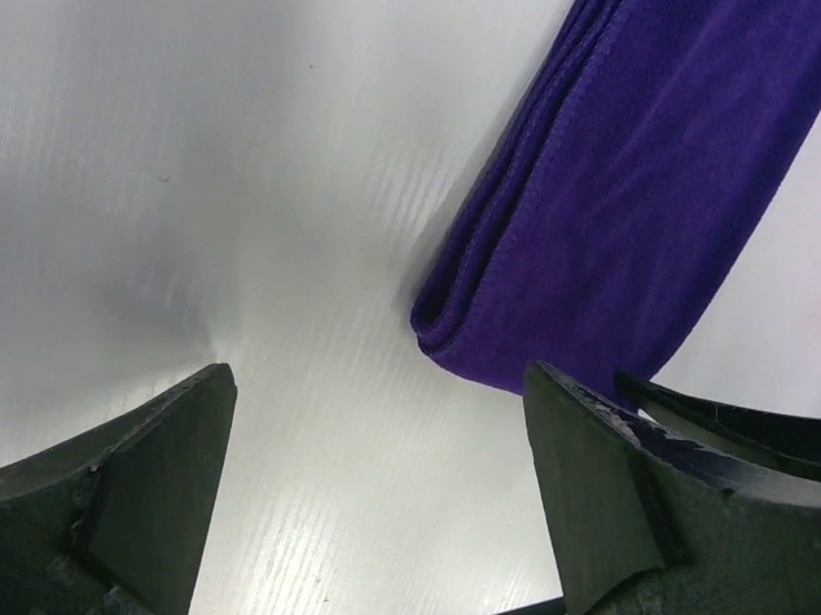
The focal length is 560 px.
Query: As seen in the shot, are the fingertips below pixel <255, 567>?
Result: no
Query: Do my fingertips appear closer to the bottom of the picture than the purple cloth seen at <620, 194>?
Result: yes
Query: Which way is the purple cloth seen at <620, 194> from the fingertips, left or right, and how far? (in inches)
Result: right: 3.7in
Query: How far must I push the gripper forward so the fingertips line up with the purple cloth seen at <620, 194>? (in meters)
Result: about 0.091m
